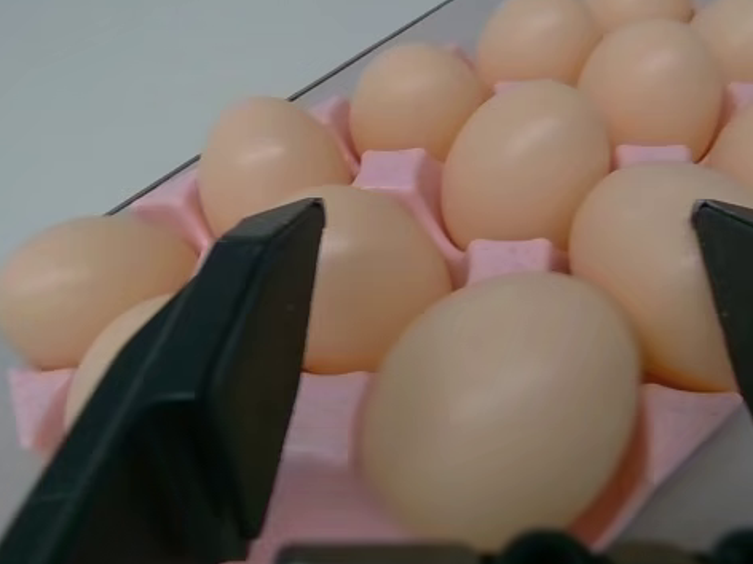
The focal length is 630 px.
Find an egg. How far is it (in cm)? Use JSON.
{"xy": [498, 416], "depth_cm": 9.0}
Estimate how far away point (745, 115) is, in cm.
14.2
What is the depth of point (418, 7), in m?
0.30
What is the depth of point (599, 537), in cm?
9.9
